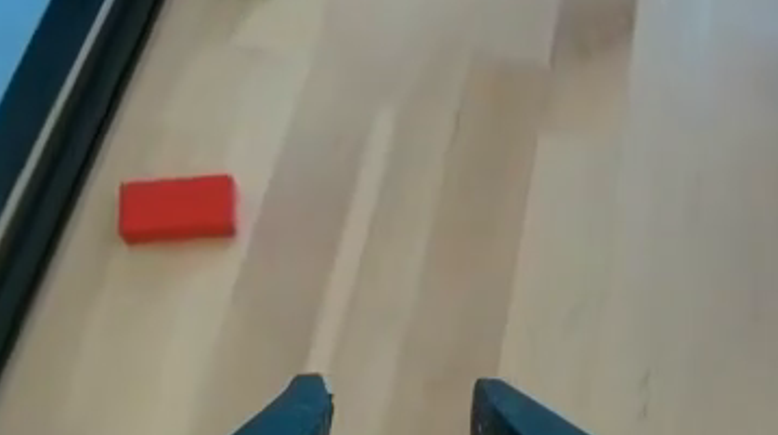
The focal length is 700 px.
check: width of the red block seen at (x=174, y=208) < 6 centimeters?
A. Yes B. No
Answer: A.
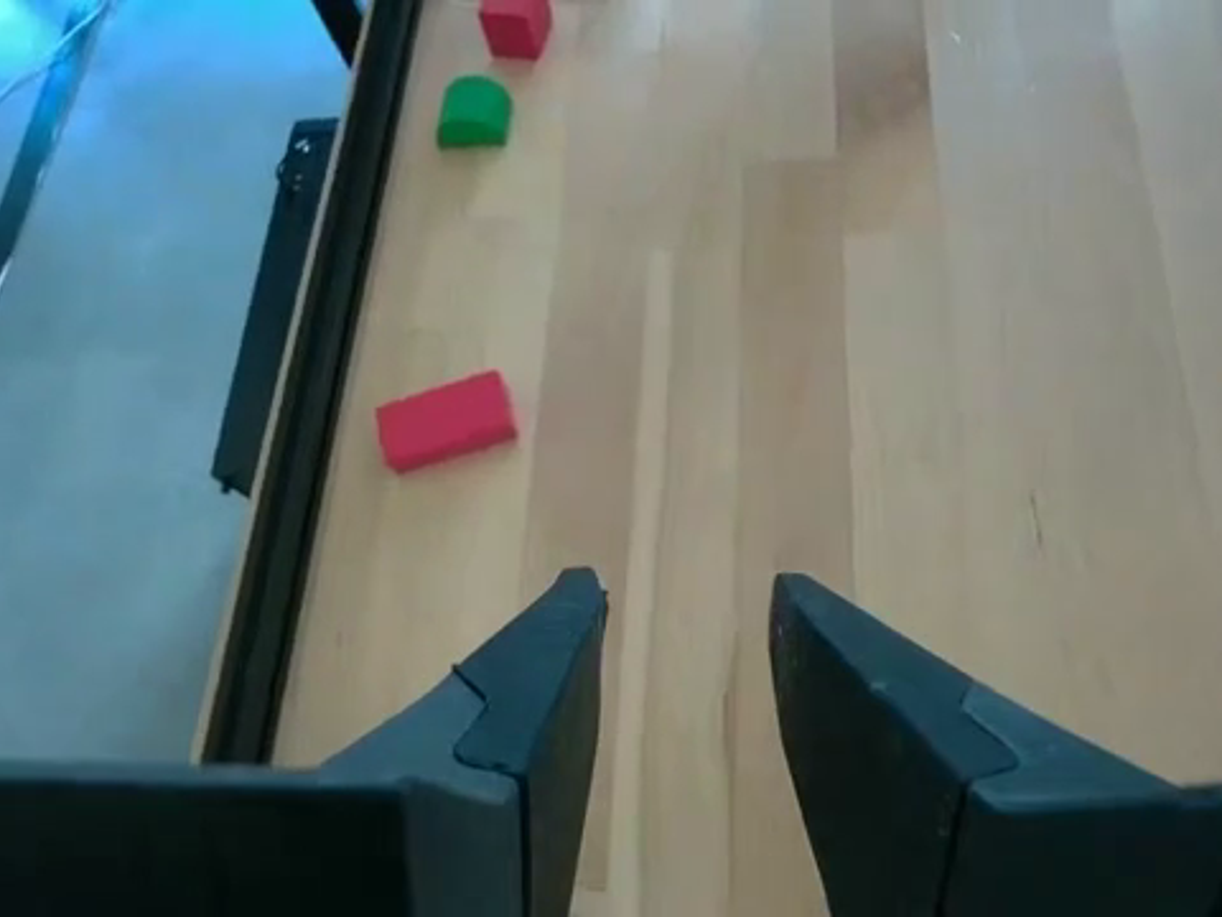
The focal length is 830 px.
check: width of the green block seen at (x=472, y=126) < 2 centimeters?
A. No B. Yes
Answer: A.
